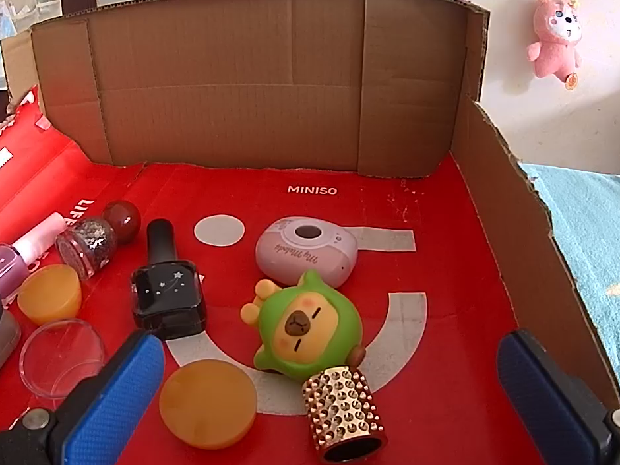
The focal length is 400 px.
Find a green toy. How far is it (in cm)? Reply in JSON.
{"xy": [305, 327], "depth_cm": 14.6}
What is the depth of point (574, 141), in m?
1.088
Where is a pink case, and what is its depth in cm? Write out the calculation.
Location: (307, 250)
Edge pixels: (255, 249), (357, 253)
Size in the image = √((357 - 255)² + (253 - 249)²) = 102 px
Actual size ≈ 5.2 cm
Distance = focal length × actual size / size in the image = 400 × 5.2 / 102 = 20.4 cm
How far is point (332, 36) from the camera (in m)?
0.248
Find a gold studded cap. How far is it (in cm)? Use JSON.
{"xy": [345, 414], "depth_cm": 12.4}
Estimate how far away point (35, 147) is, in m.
0.272
